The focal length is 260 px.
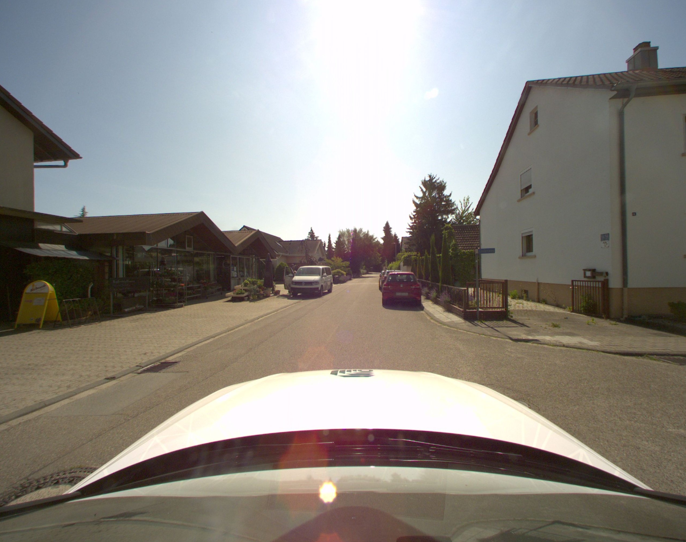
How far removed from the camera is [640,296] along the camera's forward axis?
289 inches

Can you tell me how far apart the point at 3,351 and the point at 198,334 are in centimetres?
371

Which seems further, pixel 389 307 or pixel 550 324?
pixel 389 307

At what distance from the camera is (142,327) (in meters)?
8.09

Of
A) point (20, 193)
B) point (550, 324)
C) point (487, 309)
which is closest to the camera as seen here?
point (550, 324)

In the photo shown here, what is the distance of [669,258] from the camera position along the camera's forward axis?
7214 mm

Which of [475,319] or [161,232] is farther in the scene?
[161,232]

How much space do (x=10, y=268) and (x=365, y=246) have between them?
5358 cm

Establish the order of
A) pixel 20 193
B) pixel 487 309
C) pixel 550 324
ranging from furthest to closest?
1. pixel 20 193
2. pixel 487 309
3. pixel 550 324

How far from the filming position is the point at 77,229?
504 inches

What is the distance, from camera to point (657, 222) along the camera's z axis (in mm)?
7247

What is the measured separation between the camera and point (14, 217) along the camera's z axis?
30.3 ft

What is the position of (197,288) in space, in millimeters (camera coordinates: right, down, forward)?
(-8693, 1025, 15831)

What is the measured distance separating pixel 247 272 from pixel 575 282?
20303 millimetres

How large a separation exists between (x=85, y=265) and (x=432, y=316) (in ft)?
42.0

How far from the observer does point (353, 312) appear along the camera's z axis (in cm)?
977

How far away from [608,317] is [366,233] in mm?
54653

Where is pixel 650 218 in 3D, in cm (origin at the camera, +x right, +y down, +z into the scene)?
(876, -149, 726)

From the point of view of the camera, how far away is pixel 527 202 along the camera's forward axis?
454 inches

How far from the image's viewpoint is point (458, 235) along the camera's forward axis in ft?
76.6

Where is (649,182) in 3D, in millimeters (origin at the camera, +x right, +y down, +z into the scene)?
(8723, -2491, 7249)

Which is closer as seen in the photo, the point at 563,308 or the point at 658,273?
the point at 658,273

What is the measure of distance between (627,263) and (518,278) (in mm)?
5146
